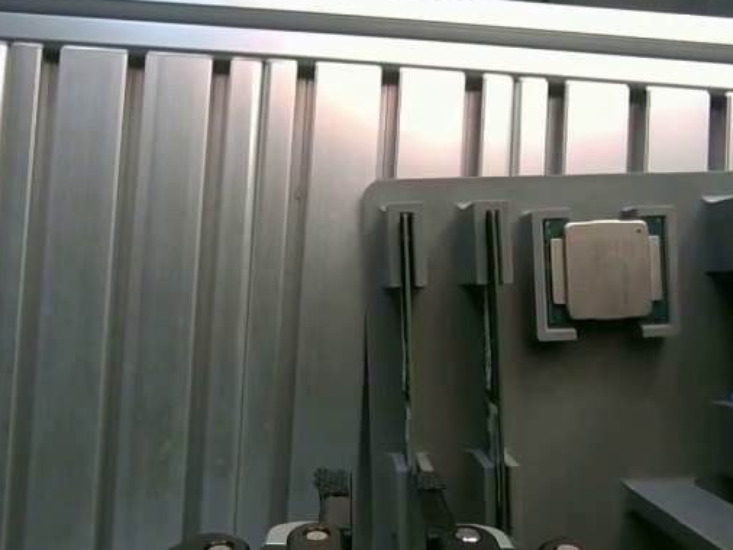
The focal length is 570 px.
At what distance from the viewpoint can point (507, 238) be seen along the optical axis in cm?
23.8

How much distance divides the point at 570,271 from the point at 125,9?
0.236m

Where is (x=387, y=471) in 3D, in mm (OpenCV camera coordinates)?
(9, 87, 253)

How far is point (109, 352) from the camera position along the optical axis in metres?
0.253

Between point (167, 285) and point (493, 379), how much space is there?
150mm

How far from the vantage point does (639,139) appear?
0.913ft

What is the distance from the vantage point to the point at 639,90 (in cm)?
27.8

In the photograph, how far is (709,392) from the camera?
0.266 meters

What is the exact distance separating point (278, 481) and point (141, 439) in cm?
6.5

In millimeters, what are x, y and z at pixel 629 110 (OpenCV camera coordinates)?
(128, -80, 279)

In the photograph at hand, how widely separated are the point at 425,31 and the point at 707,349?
20.0 centimetres

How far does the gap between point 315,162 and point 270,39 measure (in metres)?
0.062

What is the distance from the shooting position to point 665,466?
264 mm

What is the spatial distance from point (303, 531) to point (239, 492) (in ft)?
0.523

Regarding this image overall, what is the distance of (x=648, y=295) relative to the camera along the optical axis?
250 millimetres

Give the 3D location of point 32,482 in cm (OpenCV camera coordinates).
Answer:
(-14.9, 9.3, 24.8)

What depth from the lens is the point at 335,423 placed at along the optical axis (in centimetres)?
25.8

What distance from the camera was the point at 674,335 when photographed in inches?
9.94

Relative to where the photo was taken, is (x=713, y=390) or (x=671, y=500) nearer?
(x=671, y=500)
